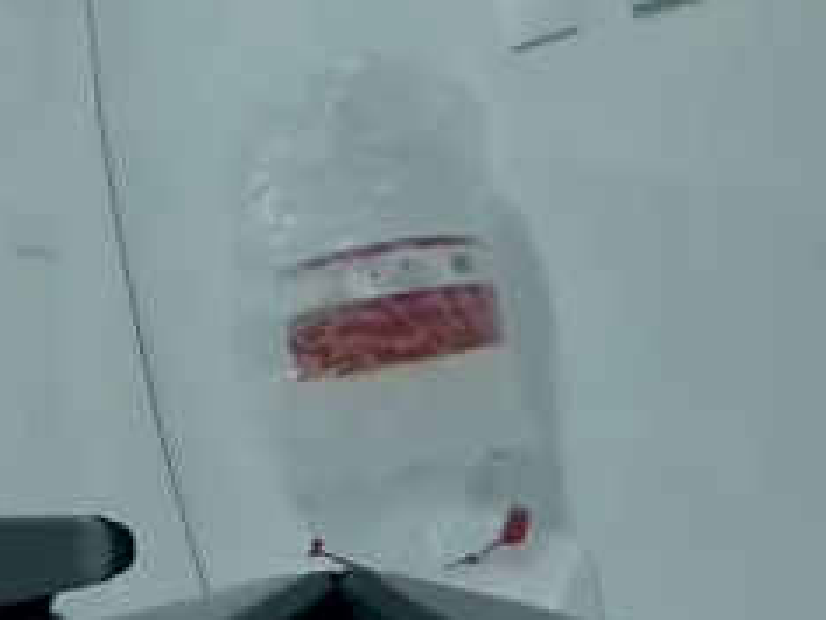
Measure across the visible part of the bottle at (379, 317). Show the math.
True size ≈ 23.6 cm
Endpoints: (250, 341), (498, 296)
Apparent size = √((498 - 250)² + (341 - 296)²) = 252 px
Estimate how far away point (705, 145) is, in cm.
54.1
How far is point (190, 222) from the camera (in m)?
0.880
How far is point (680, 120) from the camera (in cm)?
55.5
